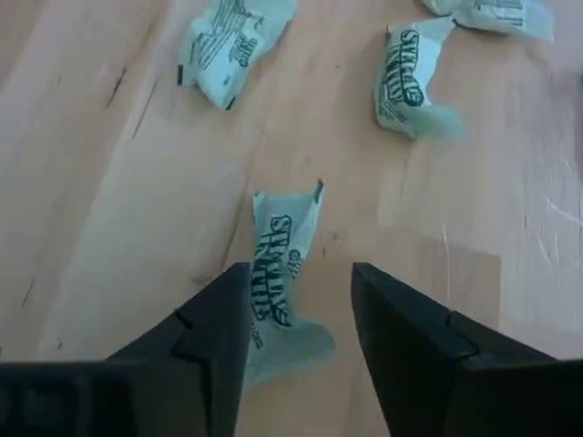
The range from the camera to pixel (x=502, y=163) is 0.14 m.
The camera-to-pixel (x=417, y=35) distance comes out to 0.14 m.
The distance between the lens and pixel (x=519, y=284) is 0.13 m.
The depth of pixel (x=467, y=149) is 0.14 m.
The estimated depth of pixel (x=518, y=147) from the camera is 0.15 m.
